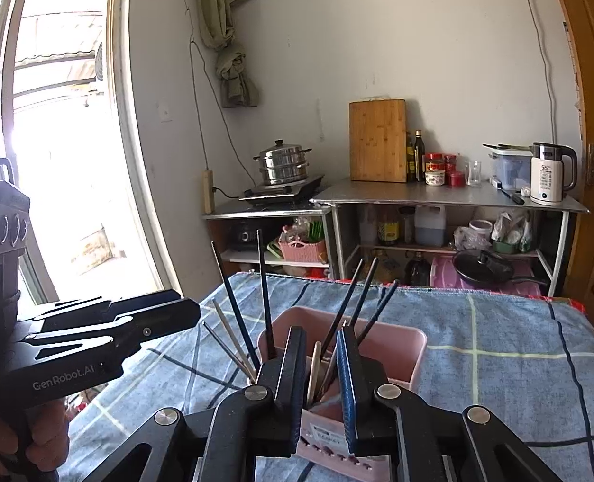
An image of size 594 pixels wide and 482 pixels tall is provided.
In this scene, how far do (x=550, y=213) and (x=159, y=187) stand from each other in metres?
1.937

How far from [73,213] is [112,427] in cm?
380.5

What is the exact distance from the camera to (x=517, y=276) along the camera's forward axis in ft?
3.408

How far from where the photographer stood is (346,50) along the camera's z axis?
4.424 ft

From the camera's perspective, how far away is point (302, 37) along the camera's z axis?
4.624 feet

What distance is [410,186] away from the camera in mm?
1306

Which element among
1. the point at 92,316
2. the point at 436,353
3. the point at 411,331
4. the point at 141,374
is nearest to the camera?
the point at 92,316

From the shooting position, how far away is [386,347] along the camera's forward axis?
25.2cm

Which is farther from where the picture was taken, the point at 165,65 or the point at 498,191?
the point at 165,65

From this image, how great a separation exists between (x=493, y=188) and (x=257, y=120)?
139.9cm

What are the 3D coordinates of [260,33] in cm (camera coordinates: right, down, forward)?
(-25.6, -130.9, 148.5)

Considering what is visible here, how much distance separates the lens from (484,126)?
1170 millimetres

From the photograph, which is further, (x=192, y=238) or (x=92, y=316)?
(x=192, y=238)

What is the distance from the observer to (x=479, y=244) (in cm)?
122.4

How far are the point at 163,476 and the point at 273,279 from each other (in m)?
0.621

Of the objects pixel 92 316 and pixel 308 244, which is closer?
pixel 92 316

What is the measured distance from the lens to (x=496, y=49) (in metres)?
0.974

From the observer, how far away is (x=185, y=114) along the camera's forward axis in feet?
4.506

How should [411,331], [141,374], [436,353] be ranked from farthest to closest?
[141,374] → [436,353] → [411,331]

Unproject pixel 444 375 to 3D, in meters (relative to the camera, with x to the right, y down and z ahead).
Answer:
(0.194, 0.176, 0.320)

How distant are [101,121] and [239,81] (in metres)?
2.107

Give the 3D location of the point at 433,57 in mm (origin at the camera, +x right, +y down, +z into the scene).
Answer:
(670, -966, 1160)

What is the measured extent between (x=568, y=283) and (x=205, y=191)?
1.905 metres
